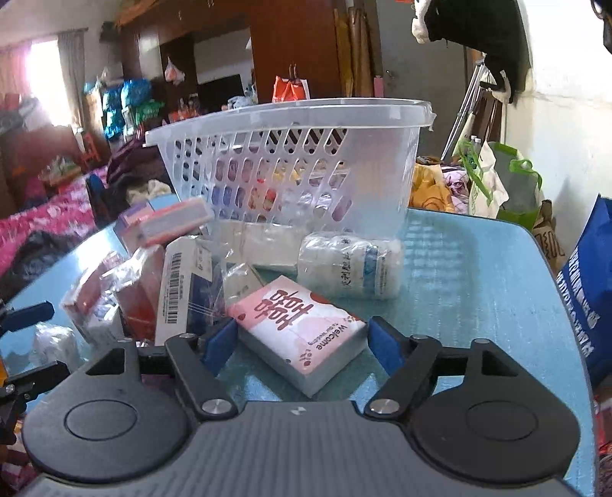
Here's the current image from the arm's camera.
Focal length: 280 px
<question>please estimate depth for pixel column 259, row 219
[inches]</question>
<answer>10.1 in</answer>
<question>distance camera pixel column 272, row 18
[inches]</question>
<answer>71.0 in</answer>
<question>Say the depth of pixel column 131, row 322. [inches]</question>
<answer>6.2 in</answer>
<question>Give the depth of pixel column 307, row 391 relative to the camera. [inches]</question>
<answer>5.1 in</answer>
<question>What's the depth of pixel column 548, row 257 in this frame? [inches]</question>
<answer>24.1 in</answer>
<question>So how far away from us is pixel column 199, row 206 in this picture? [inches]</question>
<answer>9.5 in</answer>
